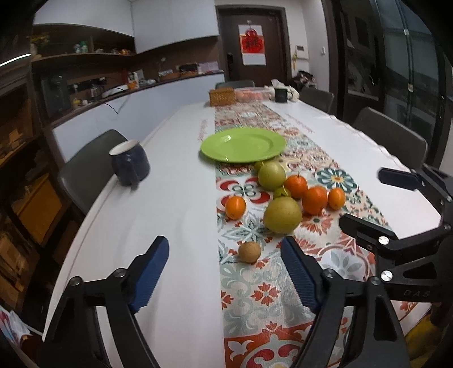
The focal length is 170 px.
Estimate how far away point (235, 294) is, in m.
0.17
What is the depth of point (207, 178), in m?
0.35
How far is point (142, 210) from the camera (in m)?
0.29
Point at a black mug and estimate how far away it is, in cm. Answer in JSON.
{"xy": [280, 91], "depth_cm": 89.1}
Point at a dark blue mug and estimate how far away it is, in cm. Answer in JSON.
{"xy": [129, 160], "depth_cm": 31.6}
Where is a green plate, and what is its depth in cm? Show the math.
Location: (238, 145)
Edges: (201, 145), (285, 145)
Size in the image = 285 - 201 = 84 px
Physical size ≈ 21.1 cm
Depth = focal length × physical size / size in the image = 170 × 21.1 / 84 = 42.7 cm
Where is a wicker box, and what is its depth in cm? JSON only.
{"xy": [220, 96], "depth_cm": 92.7}
